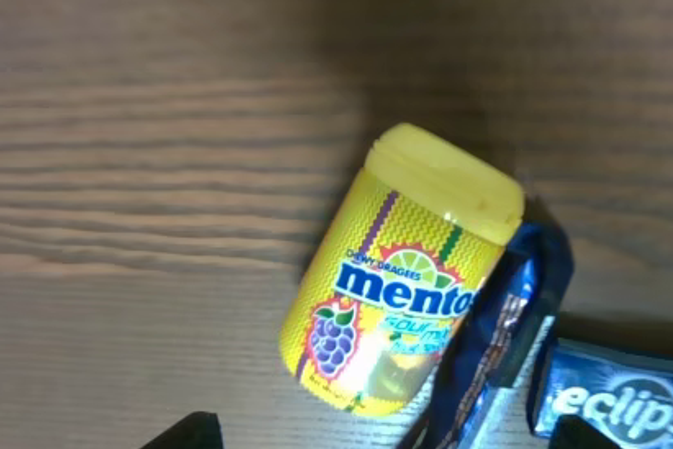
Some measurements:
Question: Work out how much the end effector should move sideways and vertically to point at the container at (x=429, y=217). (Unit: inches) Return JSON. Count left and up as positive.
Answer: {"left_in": -0.6, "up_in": 0.4}

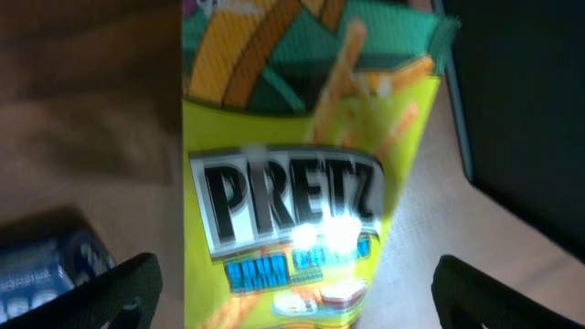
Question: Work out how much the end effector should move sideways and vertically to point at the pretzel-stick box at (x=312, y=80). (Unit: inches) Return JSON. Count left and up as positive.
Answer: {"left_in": -0.2, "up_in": 2.2}

